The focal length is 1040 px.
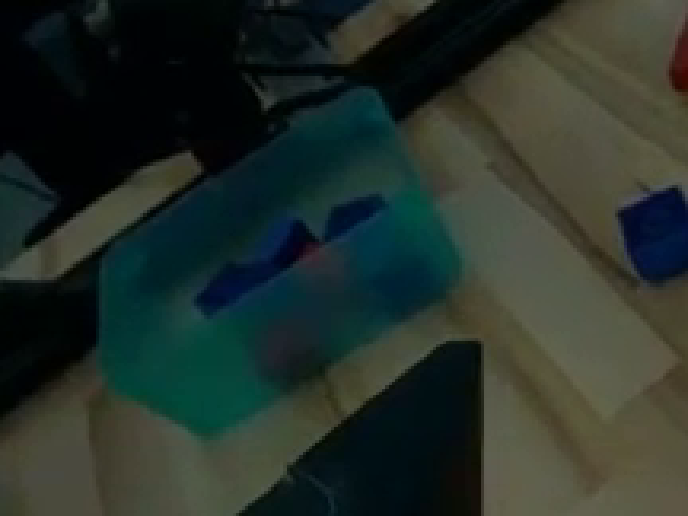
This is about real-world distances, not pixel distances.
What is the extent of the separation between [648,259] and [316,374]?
18.7 centimetres

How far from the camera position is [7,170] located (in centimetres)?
102.0

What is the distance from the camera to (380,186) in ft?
1.966

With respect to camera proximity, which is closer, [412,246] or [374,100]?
[412,246]

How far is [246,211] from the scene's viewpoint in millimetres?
626

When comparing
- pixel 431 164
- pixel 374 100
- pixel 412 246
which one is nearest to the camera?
pixel 412 246

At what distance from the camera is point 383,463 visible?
0.077 meters

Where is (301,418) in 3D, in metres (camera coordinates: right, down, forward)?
(-0.019, 0.079, 0.528)

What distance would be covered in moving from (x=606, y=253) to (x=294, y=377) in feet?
0.565

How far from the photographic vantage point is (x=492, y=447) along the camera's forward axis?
1.460 ft

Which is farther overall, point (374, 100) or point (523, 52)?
point (523, 52)

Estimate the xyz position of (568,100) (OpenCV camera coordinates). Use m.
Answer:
(0.131, -0.092, 0.588)

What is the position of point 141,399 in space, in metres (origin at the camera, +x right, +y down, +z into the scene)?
(-0.096, 0.069, 0.533)

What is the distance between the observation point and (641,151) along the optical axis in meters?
0.520

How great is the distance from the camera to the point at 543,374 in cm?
45.6

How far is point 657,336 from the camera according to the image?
0.432 metres

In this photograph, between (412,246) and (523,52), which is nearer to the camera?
(412,246)

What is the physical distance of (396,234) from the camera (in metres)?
0.510

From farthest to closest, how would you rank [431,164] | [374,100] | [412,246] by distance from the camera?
[431,164] → [374,100] → [412,246]

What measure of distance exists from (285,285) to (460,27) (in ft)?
0.867

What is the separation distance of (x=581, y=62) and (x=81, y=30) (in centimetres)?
51.8

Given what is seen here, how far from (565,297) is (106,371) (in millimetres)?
225

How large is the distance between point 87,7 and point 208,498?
0.562 metres
